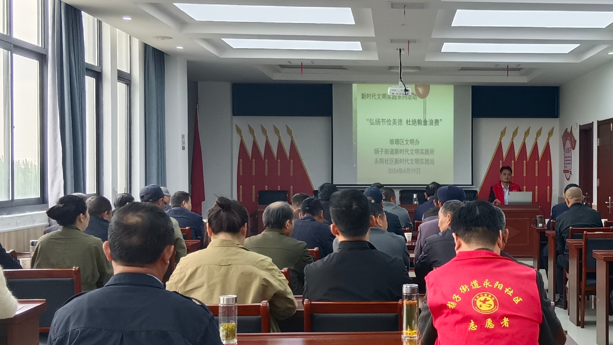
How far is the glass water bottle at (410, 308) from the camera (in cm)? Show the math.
Edges: (410, 283), (410, 340)
True size ~ 20.3 cm
Size in pixels = 340 - 283 = 57 px
Focal length ~ 650 px
Depth = focal length * true size / size in pixels = 650 * 20.3 / 57 = 231.5 cm
